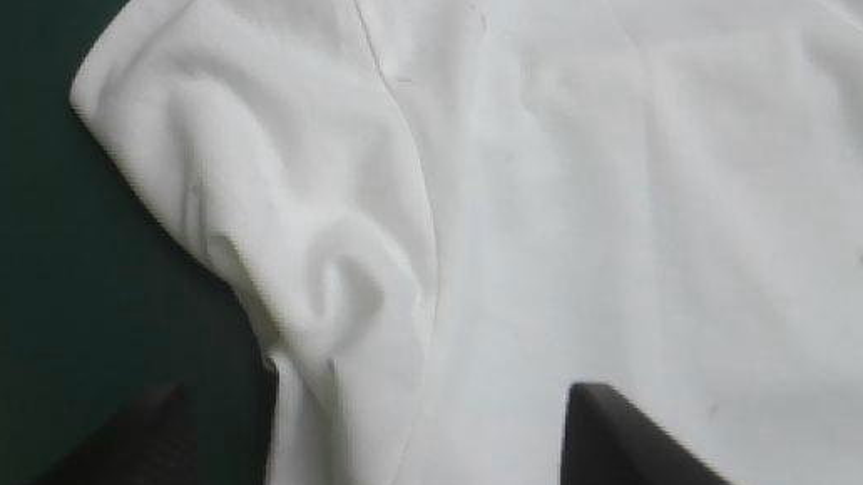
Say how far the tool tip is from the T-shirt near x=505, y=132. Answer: 6 in
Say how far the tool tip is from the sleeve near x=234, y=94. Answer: 5 in
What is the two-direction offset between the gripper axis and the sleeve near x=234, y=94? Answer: 2 in left, 1 in up
